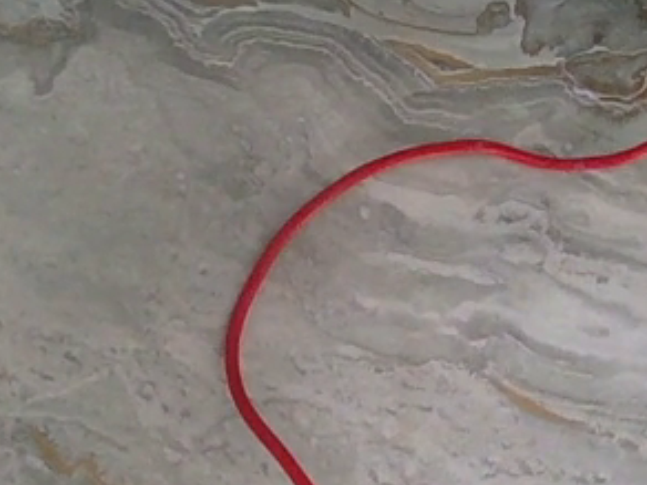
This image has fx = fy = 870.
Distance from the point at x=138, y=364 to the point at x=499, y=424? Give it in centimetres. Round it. 8 cm
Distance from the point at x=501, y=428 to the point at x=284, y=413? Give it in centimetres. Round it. 5 cm
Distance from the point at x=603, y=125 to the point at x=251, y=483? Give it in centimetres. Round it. 12 cm
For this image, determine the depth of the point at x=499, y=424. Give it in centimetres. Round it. 20 cm
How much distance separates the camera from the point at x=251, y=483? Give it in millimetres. 183 mm
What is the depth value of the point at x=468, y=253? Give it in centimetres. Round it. 20 cm
